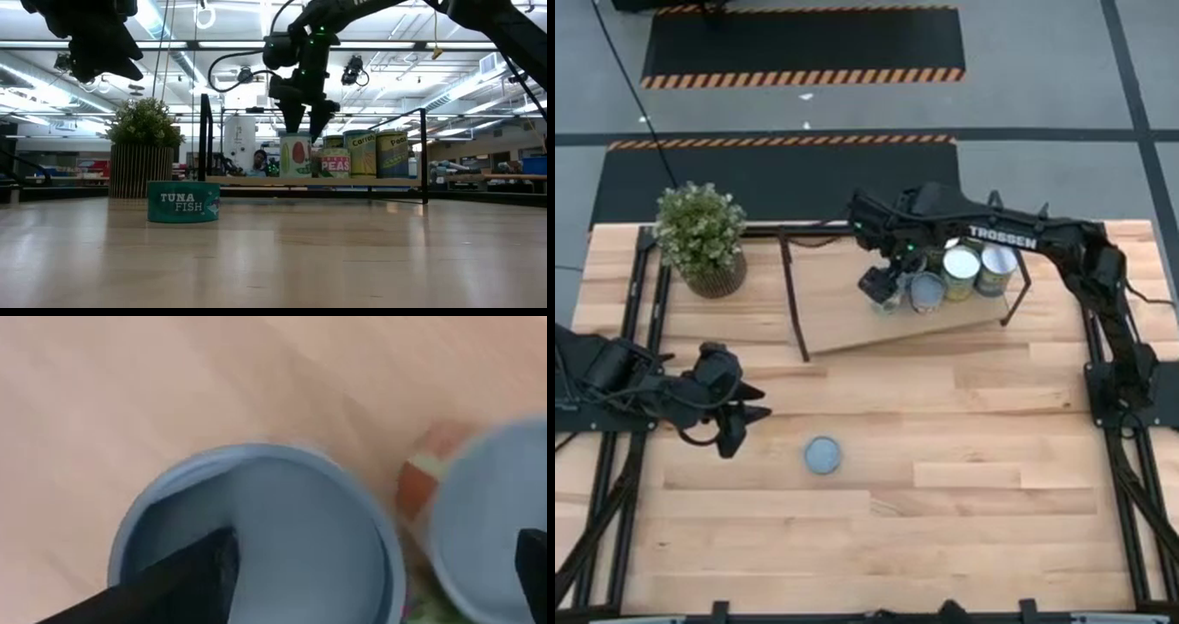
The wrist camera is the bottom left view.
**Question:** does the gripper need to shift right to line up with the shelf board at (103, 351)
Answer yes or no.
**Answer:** No

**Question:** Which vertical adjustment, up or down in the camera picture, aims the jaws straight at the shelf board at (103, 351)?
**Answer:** As shown by the wrist cam, the gripper reaches the shelf board at (103, 351) in aim by moving up.

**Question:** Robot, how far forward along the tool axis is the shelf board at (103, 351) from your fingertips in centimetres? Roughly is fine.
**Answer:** Moving straight along its axis, the tool tip reaches the level of the shelf board at (103, 351) after 8 cm.

